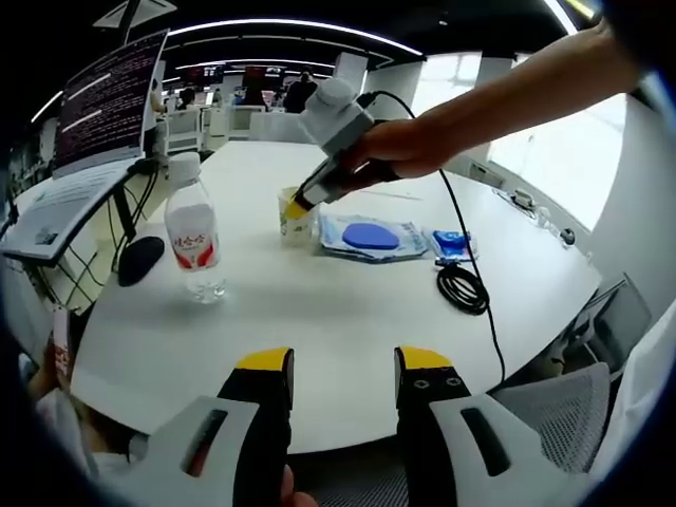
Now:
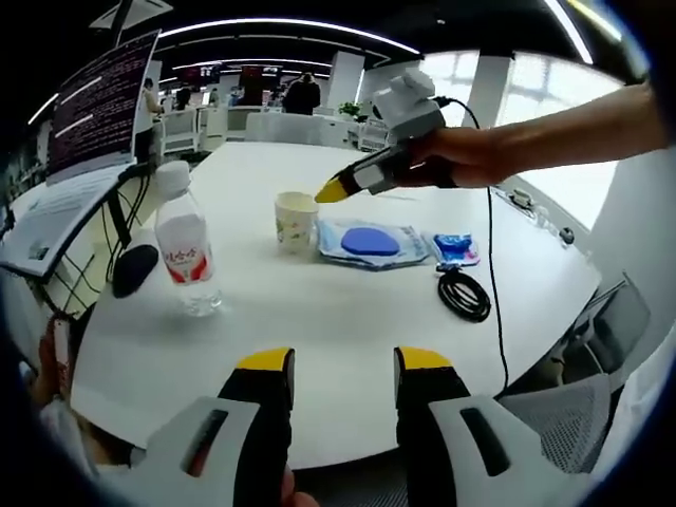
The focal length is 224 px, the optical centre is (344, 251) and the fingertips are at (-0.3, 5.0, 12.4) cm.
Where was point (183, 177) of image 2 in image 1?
[194, 167]
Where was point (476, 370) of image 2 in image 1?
[475, 362]
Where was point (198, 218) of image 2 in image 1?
[207, 207]
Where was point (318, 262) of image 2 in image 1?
[319, 254]
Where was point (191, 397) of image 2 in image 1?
[192, 395]
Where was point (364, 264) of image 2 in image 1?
[365, 257]
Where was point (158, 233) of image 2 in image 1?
[168, 221]
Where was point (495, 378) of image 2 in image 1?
[492, 373]
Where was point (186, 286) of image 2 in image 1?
[192, 273]
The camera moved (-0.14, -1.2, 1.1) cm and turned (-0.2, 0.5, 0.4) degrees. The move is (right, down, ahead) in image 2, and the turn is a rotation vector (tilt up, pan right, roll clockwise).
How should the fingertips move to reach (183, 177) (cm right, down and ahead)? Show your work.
Same point in image 1: (194, 167)
Lens distortion: too large to triangulate
Depth: about 13.7 cm
Right of the camera: about -12.8 cm
Down from the camera: about -5.9 cm
Offset = (right, down, depth) - fingertips = (-12.8, -5.9, 13.7) - (-0.3, 5.0, 12.4) = (-12.5, -10.9, 1.3) cm
Would the fingertips close on that exact spot? no
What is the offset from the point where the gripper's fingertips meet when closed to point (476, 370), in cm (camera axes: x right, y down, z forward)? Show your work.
Same point in image 1: (475, 362)
Lens distortion: too large to triangulate
Depth: about 23.1 cm
Right of the camera: about 17.9 cm
Down from the camera: about 16.0 cm
Offset = (right, down, depth) - fingertips = (17.9, 16.0, 23.1) - (-0.3, 5.0, 12.4) = (18.2, 11.0, 10.7) cm
Would the fingertips close on that exact spot? no
